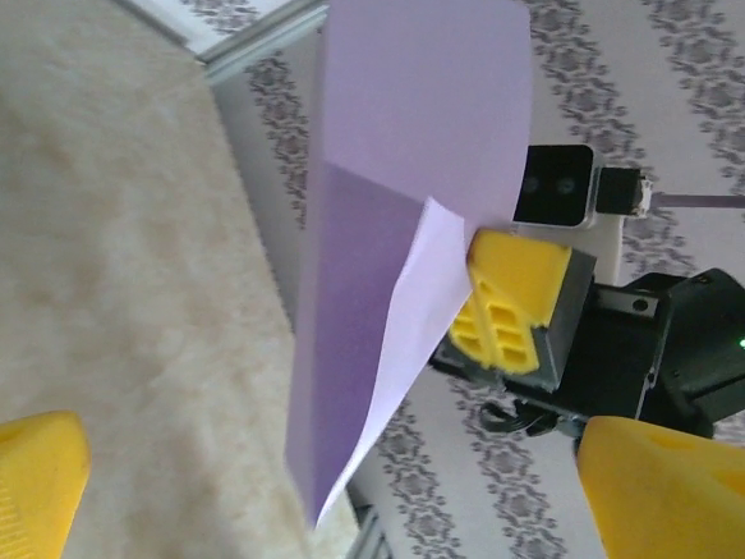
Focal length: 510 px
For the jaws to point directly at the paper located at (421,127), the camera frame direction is up.
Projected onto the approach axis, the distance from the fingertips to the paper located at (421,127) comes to 10 centimeters.
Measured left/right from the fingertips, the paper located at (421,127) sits 3 centimeters to the right.
